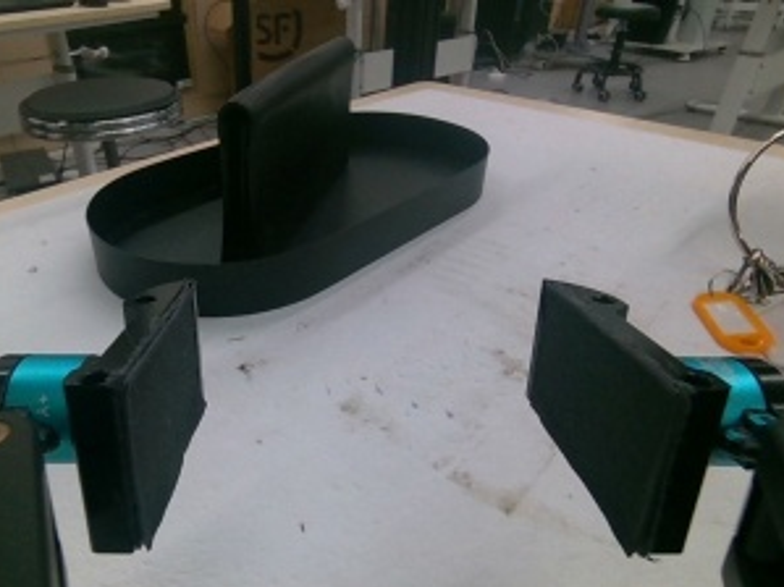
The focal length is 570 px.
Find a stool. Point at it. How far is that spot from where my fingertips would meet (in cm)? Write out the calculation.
Where the fingertips would meet: pixel (365, 352), depth: about 11.4 cm
Stool: pixel (95, 111), depth: about 104.7 cm
Ahead = object depth - fingertip depth = 104.7 - 11.4 = 93.3 cm
Right of the fingertips: about -41.9 cm
Down from the fingertips: about -38.3 cm
Straight-line distance = sqrt(ahead^2 + right^2 + down^2) = sqrt(93.3^2 + (-41.9)^2 + (-38.3)^2) = 109.2 cm
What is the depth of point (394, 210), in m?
0.321
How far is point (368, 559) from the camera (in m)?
0.173
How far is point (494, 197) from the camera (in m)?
0.402
